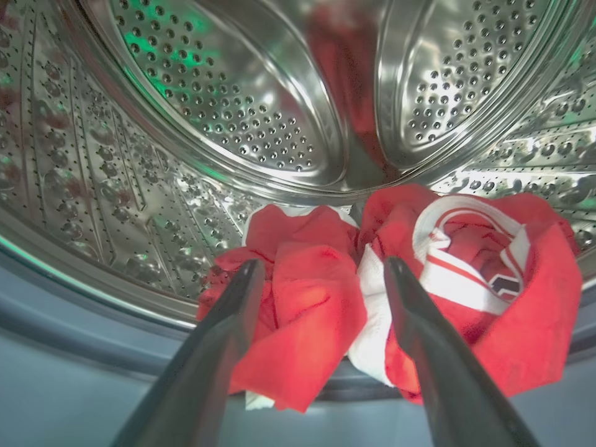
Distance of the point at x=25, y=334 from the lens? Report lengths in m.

0.13 m

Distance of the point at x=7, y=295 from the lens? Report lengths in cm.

14 cm

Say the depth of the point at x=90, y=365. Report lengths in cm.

14 cm

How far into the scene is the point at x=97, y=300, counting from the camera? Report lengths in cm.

16 cm

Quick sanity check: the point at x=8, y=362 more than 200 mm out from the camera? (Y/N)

N

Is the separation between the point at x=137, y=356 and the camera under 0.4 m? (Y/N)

Y

